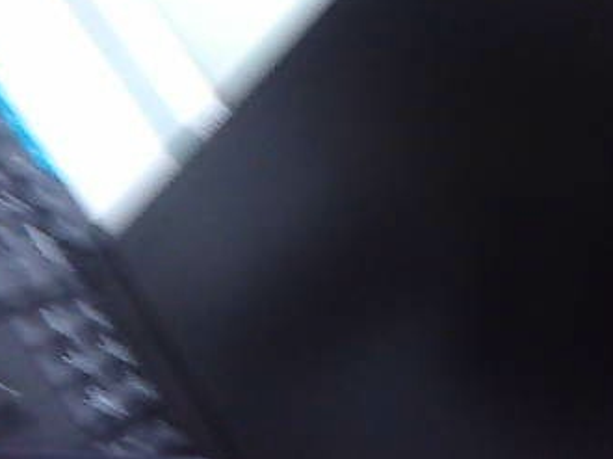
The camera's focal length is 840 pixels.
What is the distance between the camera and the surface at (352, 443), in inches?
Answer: 9.8 in
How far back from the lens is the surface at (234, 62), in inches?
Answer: 15.2 in
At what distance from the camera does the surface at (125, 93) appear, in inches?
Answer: 16.0 in
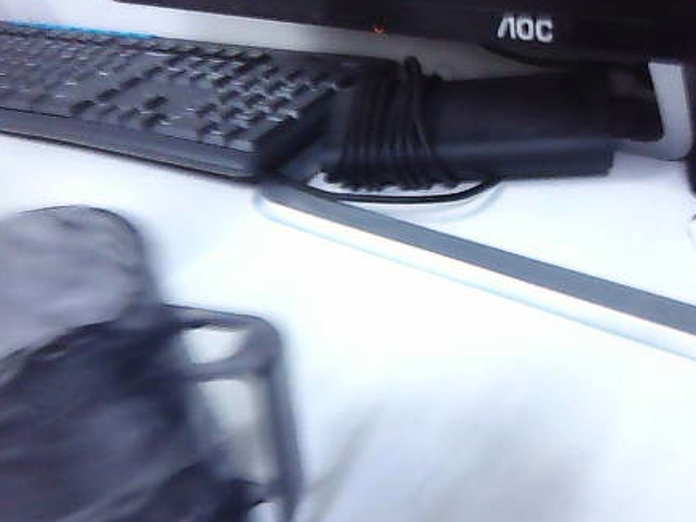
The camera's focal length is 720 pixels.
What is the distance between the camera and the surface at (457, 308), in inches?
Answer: 11.5 in
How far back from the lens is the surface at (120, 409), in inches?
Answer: 6.1 in
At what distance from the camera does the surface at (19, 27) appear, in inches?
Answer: 25.0 in
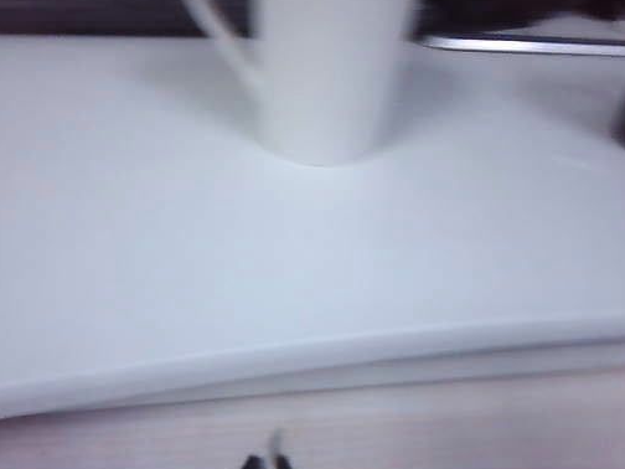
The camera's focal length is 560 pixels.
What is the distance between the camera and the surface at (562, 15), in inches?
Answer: 21.7 in
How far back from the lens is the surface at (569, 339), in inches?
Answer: 8.8 in
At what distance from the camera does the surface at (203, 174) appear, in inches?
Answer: 11.5 in
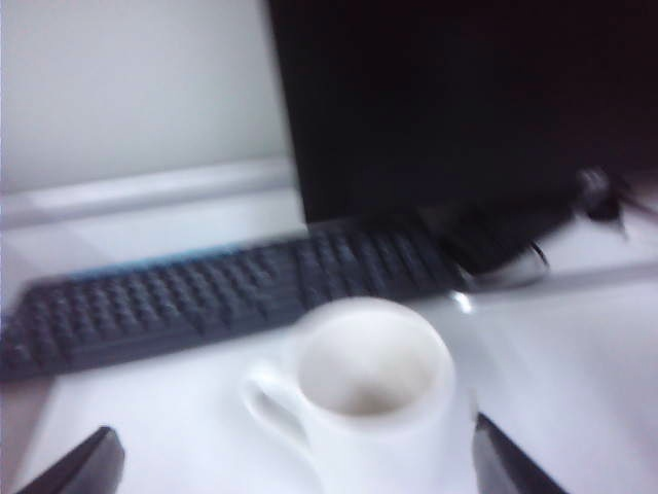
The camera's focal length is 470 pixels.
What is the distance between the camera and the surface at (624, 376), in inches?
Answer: 14.3 in
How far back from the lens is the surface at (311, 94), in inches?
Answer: 13.8 in
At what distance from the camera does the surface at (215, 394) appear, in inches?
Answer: 15.2 in
